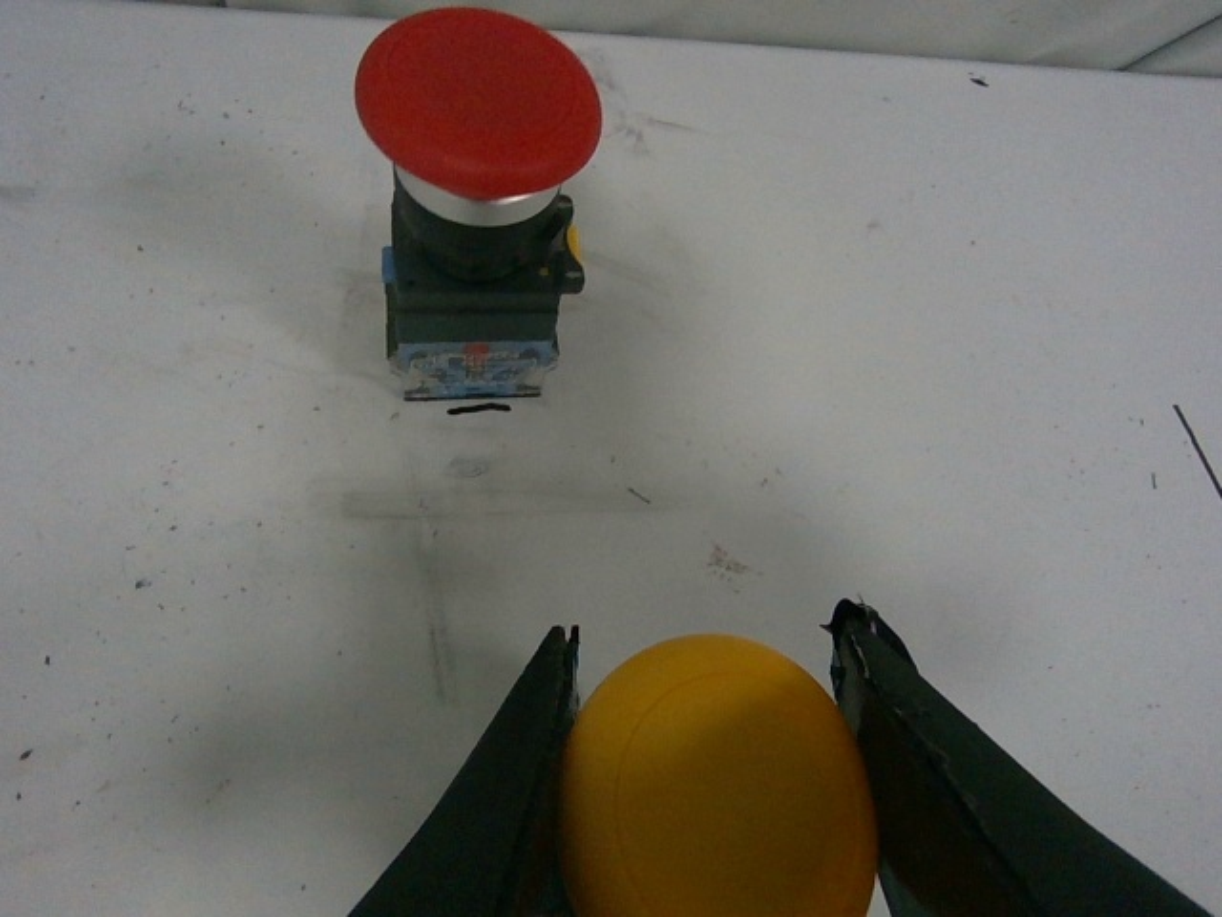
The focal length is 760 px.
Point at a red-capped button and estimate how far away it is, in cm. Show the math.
Position in the image: (478, 104)
Opposite edges: (363, 56), (593, 149)
Apparent size = sqrt((593 - 363)^2 + (149 - 56)^2) = 248 px
True size: about 3.8 cm
Depth = focal length * true size / apparent size = 760 * 3.8 / 248 = 11.6 cm
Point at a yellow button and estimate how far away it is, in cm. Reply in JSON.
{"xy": [715, 791], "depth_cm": 7.9}
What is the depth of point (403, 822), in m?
0.14
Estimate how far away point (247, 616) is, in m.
0.15
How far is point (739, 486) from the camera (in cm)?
18.6
